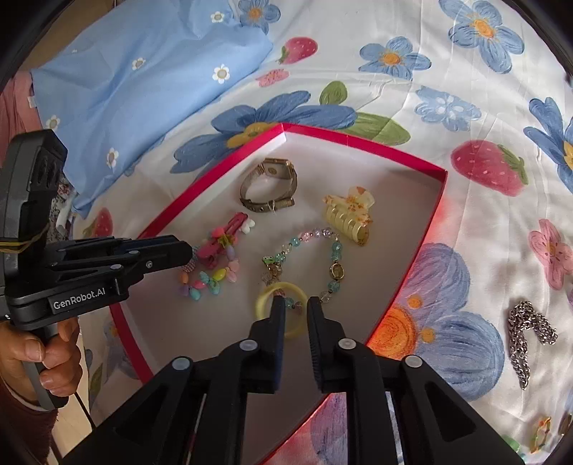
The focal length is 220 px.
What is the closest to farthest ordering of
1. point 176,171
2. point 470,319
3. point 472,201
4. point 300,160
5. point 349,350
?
1. point 349,350
2. point 470,319
3. point 472,201
4. point 300,160
5. point 176,171

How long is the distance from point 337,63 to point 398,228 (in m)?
0.405

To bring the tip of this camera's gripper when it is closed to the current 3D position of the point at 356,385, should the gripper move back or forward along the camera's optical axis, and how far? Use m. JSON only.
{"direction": "back", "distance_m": 0.074}

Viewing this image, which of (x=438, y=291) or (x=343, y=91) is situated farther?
(x=343, y=91)

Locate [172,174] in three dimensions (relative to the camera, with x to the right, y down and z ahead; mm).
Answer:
(-186, -111, 299)

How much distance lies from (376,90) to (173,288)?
39.8 centimetres

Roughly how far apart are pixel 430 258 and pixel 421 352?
7.1 cm

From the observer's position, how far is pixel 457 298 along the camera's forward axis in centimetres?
11.8

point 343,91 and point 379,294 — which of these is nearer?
point 379,294

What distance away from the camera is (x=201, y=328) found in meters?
0.150

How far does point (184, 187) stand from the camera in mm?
271

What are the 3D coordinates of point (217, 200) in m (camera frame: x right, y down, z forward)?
(-0.081, -0.049, 0.231)

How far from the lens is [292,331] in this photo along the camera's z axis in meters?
0.135

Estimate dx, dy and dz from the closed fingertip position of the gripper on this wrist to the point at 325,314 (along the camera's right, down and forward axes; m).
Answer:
(0.022, 0.009, 0.009)

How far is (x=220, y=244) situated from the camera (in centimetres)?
18.0

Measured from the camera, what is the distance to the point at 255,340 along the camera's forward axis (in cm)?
8.0

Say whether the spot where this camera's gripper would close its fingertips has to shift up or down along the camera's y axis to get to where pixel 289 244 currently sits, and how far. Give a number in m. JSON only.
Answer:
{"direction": "up", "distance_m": 0.037}

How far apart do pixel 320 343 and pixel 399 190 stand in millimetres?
163

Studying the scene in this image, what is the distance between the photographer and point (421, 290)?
13.1 cm

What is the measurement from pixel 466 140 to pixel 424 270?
0.736 ft

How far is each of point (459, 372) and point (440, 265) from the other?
0.263 feet

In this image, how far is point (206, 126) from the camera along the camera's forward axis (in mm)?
353

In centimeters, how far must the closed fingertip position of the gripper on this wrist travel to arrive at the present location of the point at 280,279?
3.4

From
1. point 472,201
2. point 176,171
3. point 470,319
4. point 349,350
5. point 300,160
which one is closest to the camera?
point 349,350

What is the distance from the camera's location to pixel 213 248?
0.178 m

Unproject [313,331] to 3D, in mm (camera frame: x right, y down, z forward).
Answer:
(10, 37, 88)

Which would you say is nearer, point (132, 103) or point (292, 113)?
point (292, 113)
